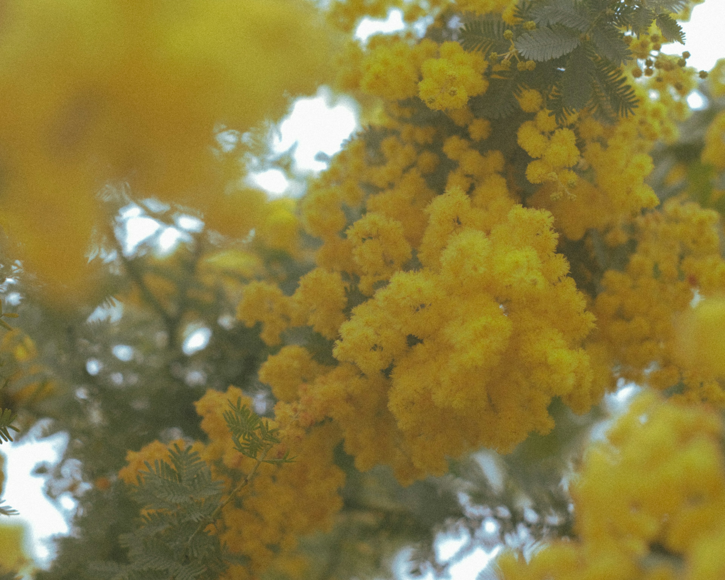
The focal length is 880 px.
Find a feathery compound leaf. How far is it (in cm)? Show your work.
Position in the image: (577, 80)
Endpoints: (573, 110), (582, 46)
Size in pixels = sqrt((582 - 573)^2 + (110 - 46)^2) = 65 px
Actual size: about 2.5 cm
Distance = focal length * actual size / size in pixels = 880 * 2.5 / 65 = 33.8 cm
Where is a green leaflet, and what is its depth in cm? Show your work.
Position in the image: (547, 43)
Endpoints: (516, 48), (578, 38)
Size in pixels = sqrt((578 - 516)^2 + (48 - 38)^2) = 63 px
Actual size: about 2.4 cm
Distance = focal length * actual size / size in pixels = 880 * 2.4 / 63 = 33.5 cm
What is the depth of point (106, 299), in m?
0.43
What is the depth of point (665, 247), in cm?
39.7
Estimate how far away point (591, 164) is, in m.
0.37
